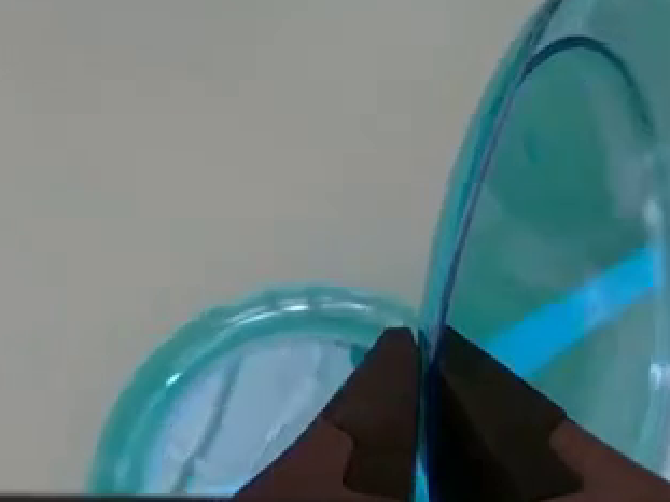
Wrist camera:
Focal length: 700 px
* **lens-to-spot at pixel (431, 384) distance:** 0.087 metres
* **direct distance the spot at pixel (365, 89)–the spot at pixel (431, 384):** 0.283 metres
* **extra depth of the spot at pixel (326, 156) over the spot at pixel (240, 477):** 0.079 metres
